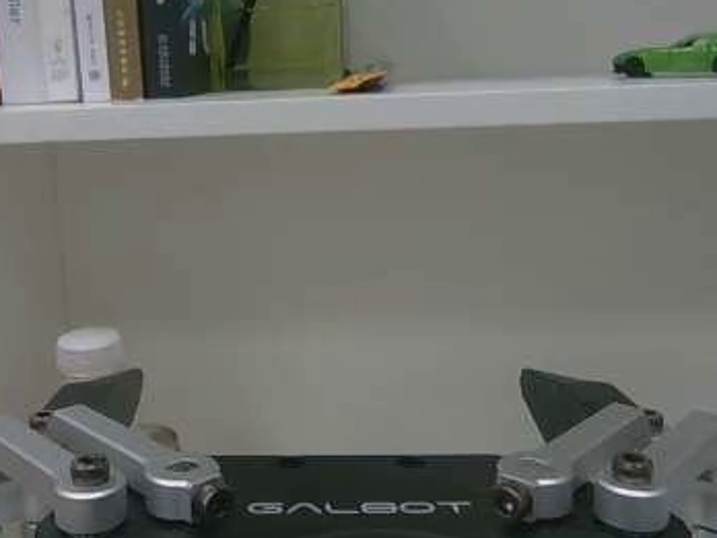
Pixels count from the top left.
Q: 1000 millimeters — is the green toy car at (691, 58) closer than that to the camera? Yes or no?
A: yes
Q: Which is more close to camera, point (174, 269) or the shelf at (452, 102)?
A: the shelf at (452, 102)
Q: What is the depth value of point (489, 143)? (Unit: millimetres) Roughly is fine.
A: 658 millimeters
